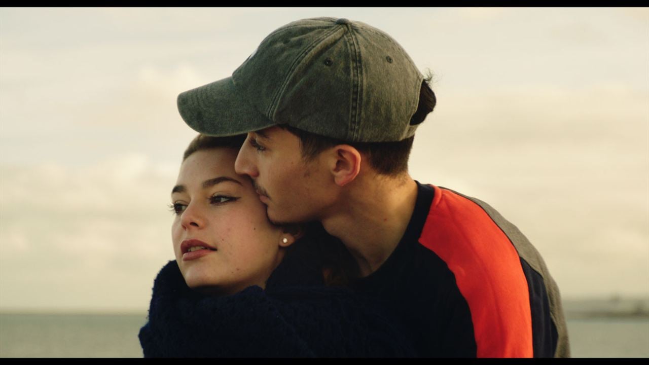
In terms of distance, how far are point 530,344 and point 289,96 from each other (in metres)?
1.26

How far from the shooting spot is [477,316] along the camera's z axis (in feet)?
8.02

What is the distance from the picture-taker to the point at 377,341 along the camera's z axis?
256cm

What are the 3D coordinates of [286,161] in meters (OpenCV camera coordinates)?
(-0.15, -0.08, 2.80)

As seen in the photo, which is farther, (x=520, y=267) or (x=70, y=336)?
(x=70, y=336)

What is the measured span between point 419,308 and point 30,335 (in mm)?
68635

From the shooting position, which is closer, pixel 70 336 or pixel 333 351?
pixel 333 351

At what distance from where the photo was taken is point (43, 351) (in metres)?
44.1

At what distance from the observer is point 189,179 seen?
2.99 meters

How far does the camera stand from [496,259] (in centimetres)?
257

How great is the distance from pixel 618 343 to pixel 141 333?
52.5 metres

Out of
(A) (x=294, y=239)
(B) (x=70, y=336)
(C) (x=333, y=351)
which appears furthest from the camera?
(B) (x=70, y=336)

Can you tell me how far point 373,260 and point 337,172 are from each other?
1.32 ft

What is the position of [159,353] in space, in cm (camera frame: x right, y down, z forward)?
(-63, 65, 268)

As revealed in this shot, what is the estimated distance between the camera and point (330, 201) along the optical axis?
2848 mm

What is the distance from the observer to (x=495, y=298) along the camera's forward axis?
245 cm

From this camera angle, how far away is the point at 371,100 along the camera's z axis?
268 cm

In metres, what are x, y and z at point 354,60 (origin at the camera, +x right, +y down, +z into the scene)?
(0.11, -0.47, 2.69)

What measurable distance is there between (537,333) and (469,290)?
330mm

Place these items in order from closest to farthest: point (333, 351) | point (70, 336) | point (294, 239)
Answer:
point (333, 351) → point (294, 239) → point (70, 336)

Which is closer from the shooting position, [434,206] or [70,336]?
[434,206]

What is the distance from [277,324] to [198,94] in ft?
3.84

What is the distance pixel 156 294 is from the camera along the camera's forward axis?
2.93m
